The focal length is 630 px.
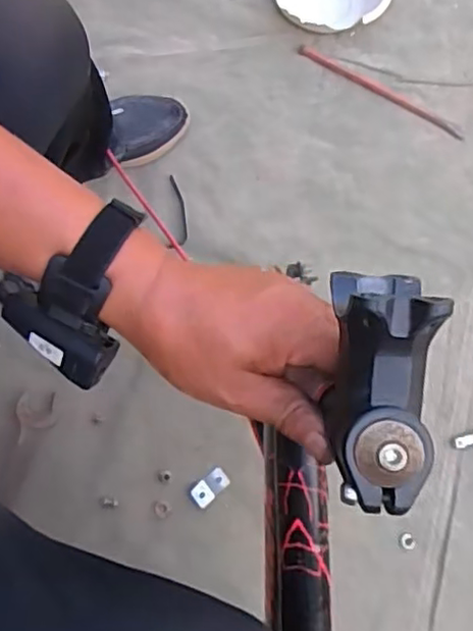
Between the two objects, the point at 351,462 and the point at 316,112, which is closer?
the point at 351,462

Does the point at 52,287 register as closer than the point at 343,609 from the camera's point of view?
Yes

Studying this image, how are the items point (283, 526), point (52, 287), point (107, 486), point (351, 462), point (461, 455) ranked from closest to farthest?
point (351, 462) < point (52, 287) < point (283, 526) < point (107, 486) < point (461, 455)

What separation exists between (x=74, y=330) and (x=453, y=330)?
2.264 ft

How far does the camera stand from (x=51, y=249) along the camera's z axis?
12.52 inches

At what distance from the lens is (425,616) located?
88.6 centimetres

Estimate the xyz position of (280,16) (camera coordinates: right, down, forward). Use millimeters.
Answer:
(69, -467, 950)

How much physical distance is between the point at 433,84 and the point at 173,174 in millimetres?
428

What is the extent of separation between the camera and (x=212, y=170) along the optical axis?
0.924m

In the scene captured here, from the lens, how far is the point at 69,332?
359mm

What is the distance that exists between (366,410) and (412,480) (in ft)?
0.108

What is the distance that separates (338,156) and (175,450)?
48.8 centimetres

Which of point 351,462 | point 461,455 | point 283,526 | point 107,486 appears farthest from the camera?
point 461,455

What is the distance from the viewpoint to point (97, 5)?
2.983 ft

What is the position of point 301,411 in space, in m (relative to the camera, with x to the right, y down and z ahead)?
(0.030, 0.046, 0.340)

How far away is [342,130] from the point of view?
0.964 meters

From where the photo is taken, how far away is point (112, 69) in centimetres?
90.2

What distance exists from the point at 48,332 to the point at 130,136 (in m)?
0.547

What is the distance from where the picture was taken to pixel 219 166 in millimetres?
925

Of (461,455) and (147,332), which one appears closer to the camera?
(147,332)

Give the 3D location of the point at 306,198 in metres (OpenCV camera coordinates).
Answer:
(0.099, -0.178, 0.950)

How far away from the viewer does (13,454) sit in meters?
0.818

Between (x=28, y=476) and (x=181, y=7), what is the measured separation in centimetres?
72.6
